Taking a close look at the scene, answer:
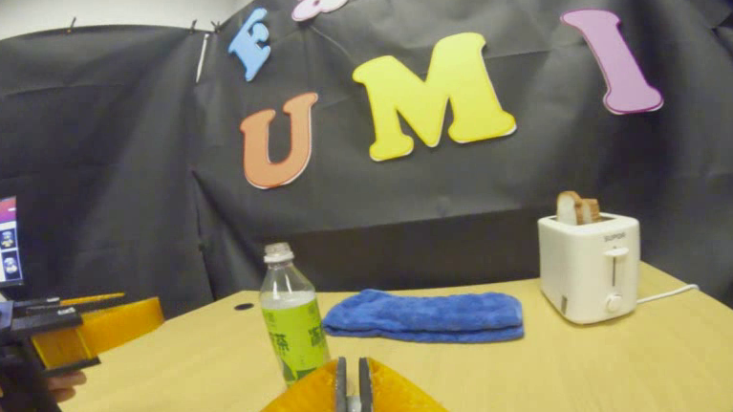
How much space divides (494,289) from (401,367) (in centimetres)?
34.1

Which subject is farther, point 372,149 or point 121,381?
point 372,149

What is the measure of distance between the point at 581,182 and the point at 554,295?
27.1 cm

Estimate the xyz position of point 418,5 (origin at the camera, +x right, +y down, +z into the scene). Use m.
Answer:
(0.151, -0.651, 0.686)

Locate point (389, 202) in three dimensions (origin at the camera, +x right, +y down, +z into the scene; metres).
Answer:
(0.055, -0.011, 0.725)

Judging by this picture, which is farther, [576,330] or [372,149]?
[372,149]

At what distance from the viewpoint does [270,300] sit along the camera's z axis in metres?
0.27

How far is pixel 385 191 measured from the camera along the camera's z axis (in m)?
0.73

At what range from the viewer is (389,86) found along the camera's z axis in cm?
72.8

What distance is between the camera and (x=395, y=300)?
565 mm

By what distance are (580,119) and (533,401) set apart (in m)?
0.58

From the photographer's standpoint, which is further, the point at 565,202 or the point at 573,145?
the point at 573,145

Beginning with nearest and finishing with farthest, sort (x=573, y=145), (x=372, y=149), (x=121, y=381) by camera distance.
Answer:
(x=121, y=381), (x=573, y=145), (x=372, y=149)

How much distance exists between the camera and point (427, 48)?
0.68m

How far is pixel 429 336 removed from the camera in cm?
42.4

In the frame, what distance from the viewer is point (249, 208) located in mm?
942

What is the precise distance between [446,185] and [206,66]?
4.010 feet

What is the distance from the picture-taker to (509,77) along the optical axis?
57.6cm

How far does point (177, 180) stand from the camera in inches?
39.61

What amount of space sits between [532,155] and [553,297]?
1.064ft

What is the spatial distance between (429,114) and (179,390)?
0.78 m

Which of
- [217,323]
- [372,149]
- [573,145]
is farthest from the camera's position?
[372,149]

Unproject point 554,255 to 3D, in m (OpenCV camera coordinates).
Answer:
(0.319, 0.089, 0.441)
